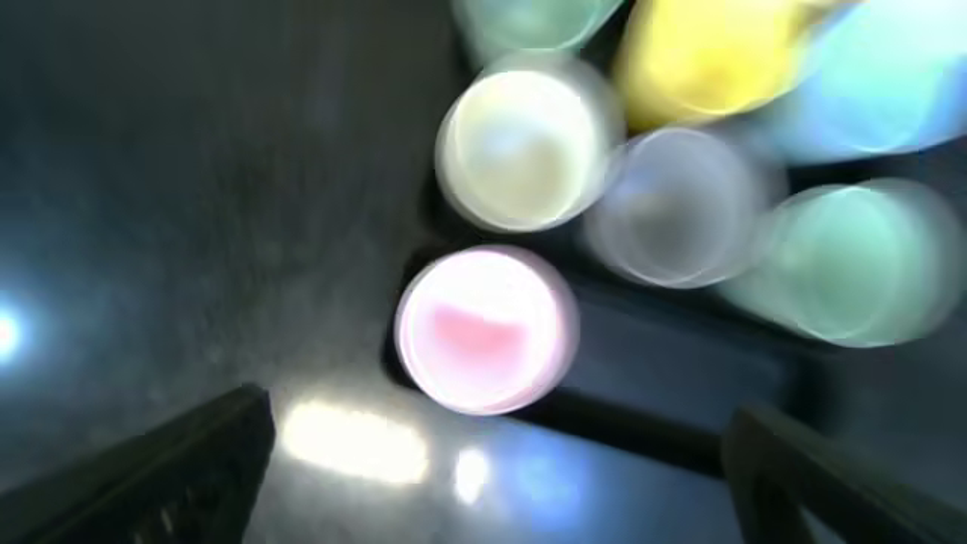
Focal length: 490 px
**Question:** fingertips—the pink cup @ 484,328 distance? A rough figure will do. Reply in plain English.
**Answer:** The distance separating the pink cup @ 484,328 from the fingertips is 15 centimeters.

